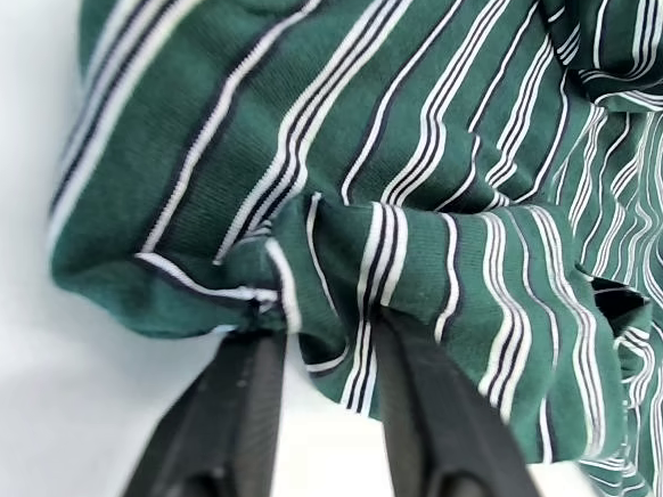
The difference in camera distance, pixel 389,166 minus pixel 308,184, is 0.021 m.
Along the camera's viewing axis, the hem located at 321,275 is 0.095 m out.
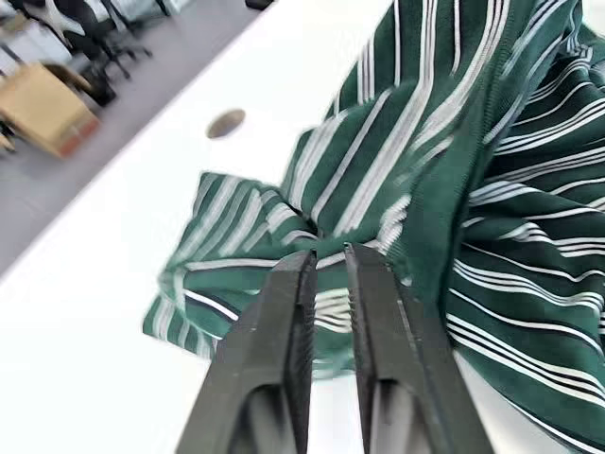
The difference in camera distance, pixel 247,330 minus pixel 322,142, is -0.144 m.
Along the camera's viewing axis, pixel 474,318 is 0.140 m out.
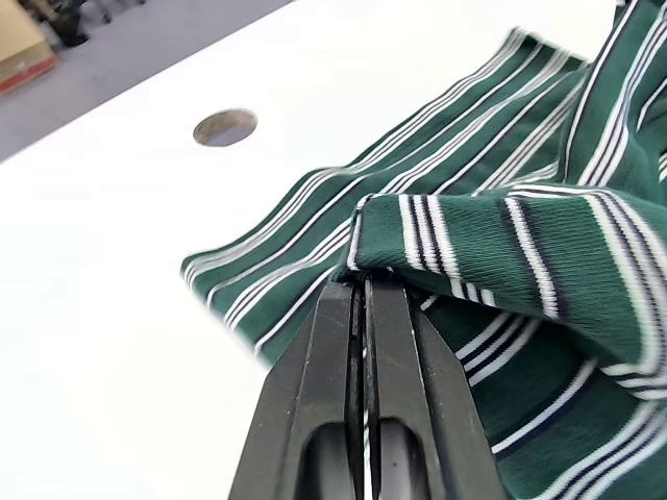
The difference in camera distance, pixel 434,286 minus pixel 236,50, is -0.276 m.
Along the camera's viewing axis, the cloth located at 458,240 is 0.081 m out.
